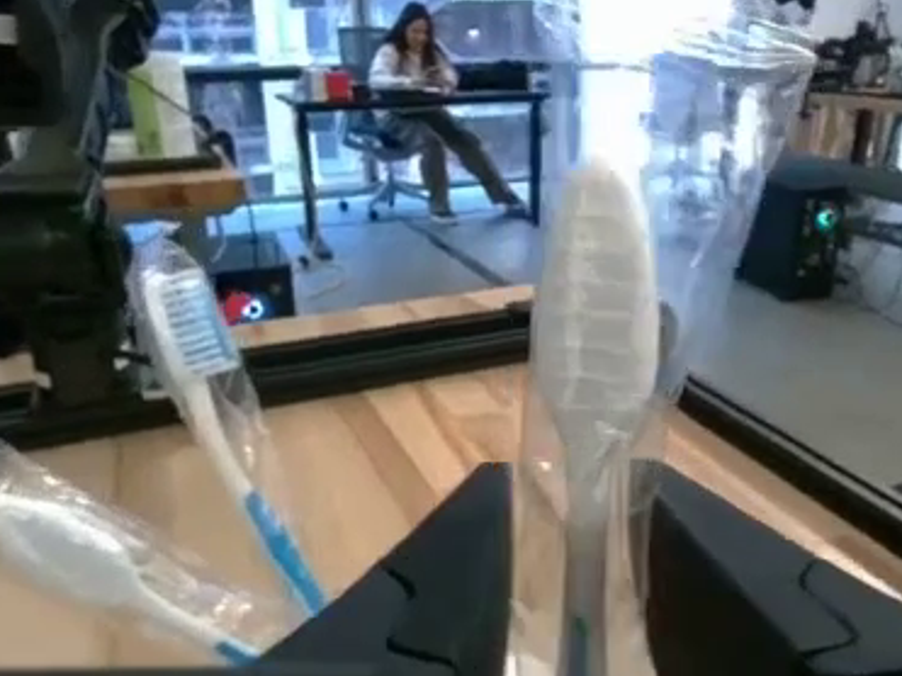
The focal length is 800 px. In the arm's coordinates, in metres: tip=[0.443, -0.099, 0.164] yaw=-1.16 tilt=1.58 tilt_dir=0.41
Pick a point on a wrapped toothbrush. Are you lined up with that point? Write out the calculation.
Wrapped toothbrush: at (592, 363)
Spot straight below the gripper: (585, 501)
Offset right in the picture ≈ 0.001 m
Offset up in the picture ≈ -0.004 m
Picture right, in the arm's axes = (cos(yaw), sin(yaw)) = (cos(-1.16), sin(-1.16)) = (0.399, -0.917)
Picture up, in the arm's axes = (-sin(yaw), cos(yaw)) = (0.917, 0.399)
Move = offset right · picture right + offset up · picture up = 0.001 · (0.399, -0.917) + (-0.004) · (0.917, 0.399) = (-0.003, -0.003) m
New position = tip + move = (0.443, -0.099) + (-0.003, -0.003) = (0.440, -0.102) m
Distance to move = √((-0.003)² + (-0.003)²) = 0.004 m
Lined up (within 0.02 m)? 0.004 < 0.02, so yes
